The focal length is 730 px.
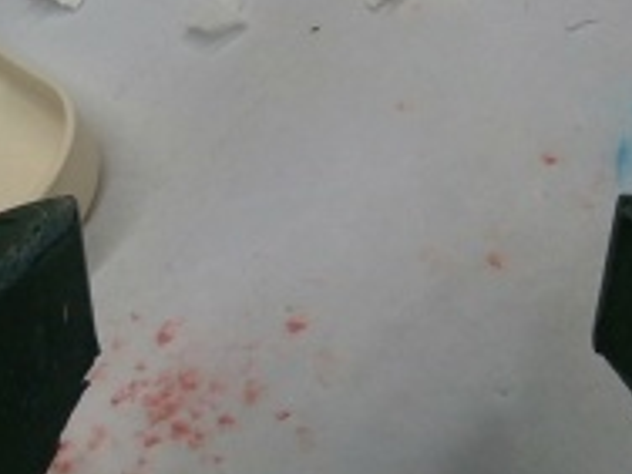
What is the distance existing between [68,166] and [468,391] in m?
0.116

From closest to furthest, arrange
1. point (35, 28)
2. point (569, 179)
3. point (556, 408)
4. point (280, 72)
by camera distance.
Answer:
point (556, 408), point (569, 179), point (280, 72), point (35, 28)

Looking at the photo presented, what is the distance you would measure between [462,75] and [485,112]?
0.048 ft

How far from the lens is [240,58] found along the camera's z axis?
0.221 meters

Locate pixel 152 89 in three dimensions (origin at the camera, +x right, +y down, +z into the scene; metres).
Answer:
(-0.050, -0.045, 0.225)

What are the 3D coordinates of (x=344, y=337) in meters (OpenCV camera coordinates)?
(0.006, 0.022, 0.158)

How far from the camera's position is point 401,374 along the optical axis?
150mm

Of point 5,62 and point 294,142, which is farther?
point 5,62

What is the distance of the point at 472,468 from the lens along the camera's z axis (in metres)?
0.135

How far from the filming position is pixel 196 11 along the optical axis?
0.791 feet

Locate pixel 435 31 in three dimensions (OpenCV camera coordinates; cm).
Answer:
(3.2, -5.5, 20.3)

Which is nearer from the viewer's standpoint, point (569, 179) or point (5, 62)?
point (569, 179)

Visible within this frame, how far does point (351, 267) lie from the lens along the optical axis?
0.168m

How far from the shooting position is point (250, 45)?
0.732 ft

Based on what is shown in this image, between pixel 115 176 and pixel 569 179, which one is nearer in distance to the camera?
pixel 569 179

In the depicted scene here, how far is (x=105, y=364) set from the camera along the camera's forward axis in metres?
0.173

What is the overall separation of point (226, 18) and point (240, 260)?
93 millimetres

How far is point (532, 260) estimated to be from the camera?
0.511 ft

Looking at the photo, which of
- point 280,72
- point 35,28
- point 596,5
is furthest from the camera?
point 35,28

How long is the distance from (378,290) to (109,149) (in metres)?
0.099

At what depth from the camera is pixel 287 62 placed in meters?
0.214

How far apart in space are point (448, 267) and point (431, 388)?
0.028m

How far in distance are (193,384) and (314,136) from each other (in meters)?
0.073
